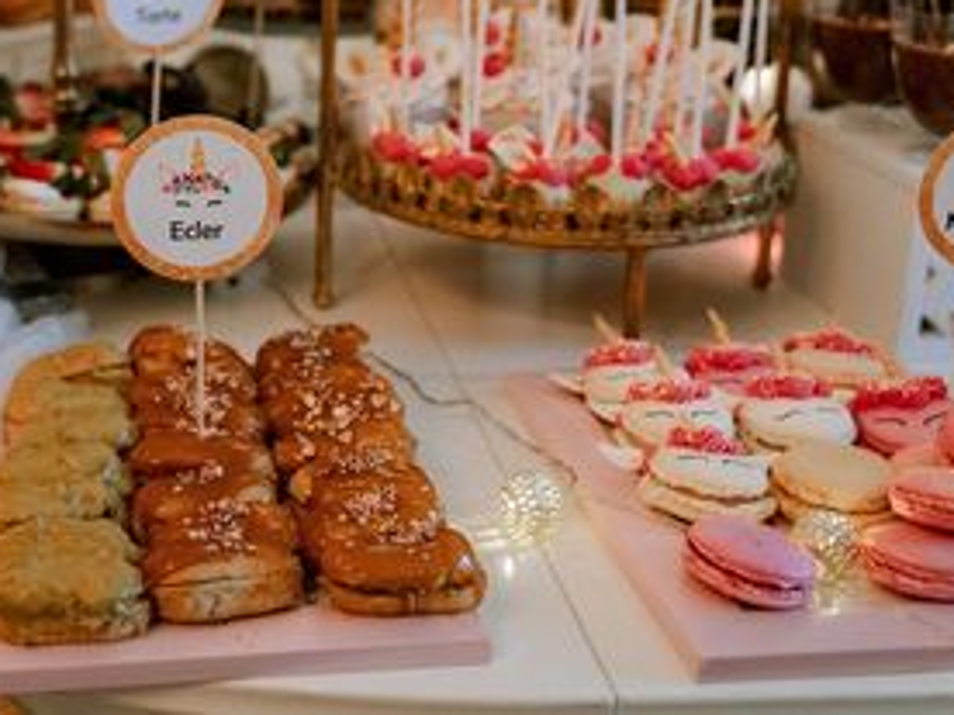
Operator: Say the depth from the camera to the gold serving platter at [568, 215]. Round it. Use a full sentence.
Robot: The gold serving platter at [568, 215] appears at a camera distance of 141 centimetres.
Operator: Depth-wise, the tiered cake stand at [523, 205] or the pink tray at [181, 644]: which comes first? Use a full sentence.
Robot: Between the tiered cake stand at [523, 205] and the pink tray at [181, 644], the one more in the foreground is the pink tray.
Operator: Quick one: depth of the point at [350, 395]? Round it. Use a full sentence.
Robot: The point at [350, 395] lies at roughly 130 centimetres from the camera.
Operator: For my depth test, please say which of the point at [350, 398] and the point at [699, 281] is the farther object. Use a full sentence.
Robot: Between the point at [350, 398] and the point at [699, 281], the more distant from the lens is the point at [699, 281].
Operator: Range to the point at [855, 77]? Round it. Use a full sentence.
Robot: The depth at the point at [855, 77] is 152 centimetres.
